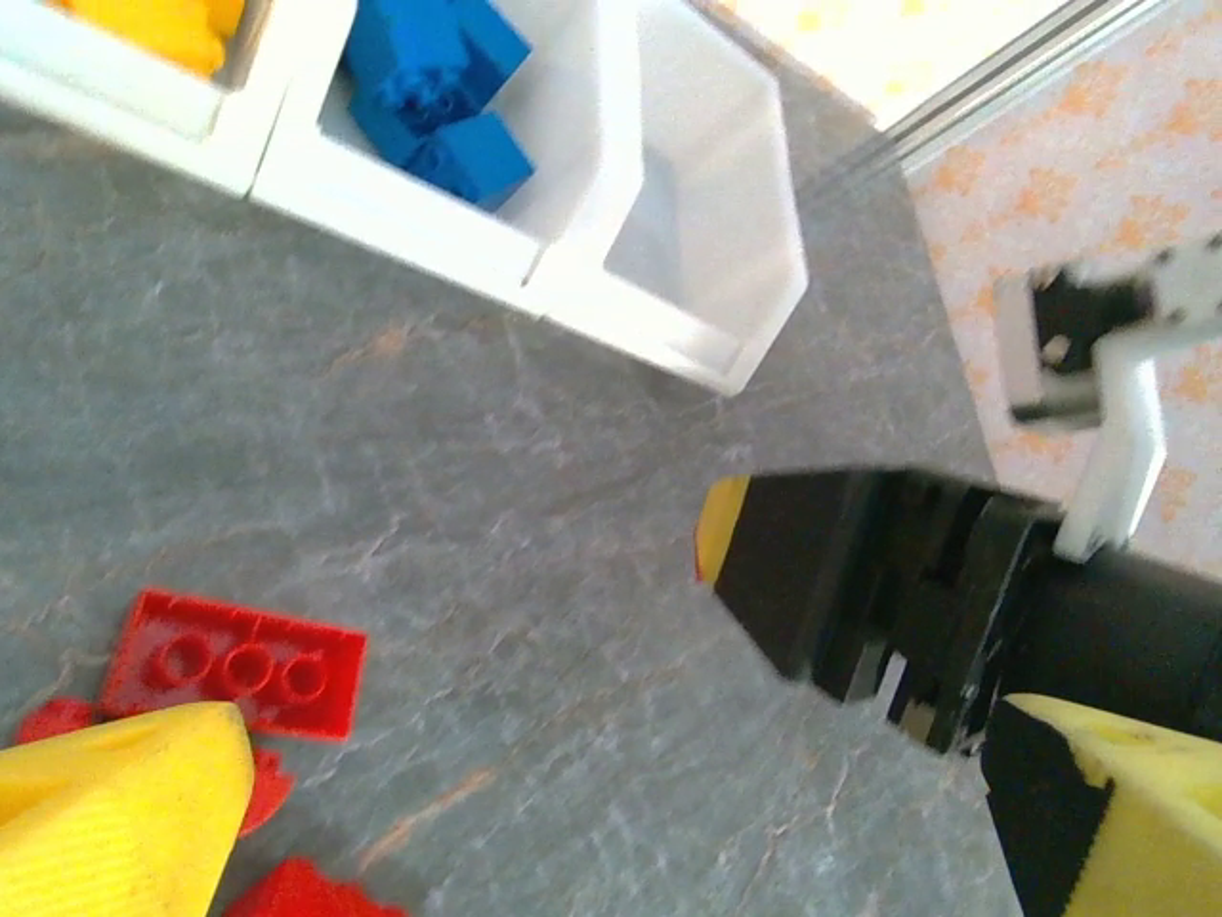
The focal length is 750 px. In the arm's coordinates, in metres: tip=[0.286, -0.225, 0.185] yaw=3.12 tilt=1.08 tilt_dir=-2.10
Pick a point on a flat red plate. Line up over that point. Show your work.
Flat red plate: pixel (233, 663)
Spot straight below the gripper: (211, 779)
Offset right in the image ≈ -0.005 m (measured parallel to the ground, though from here the point appears right of the landing spot)
Offset up in the image ≈ 0.030 m
Image right, in the arm's axes = (cos(yaw), sin(yaw)) = (cos(3.12), sin(3.12)) = (-1.000, 0.022)
Image up, in the arm's axes = (-sin(yaw), cos(yaw)) = (-0.022, -1.000)
Move = offset right * image right + offset up * image up = -0.005 * (-1.000, 0.022) + 0.030 * (-0.022, -1.000) = (0.004, -0.030) m
New position = tip + move = (0.286, -0.225) + (0.004, -0.030) = (0.290, -0.255) m
Distance to move = sqrt(0.004^2 + (-0.030)^2) = 0.030 m
Already lined up (within 0.02 m)? 0.030 >= 0.02, so no
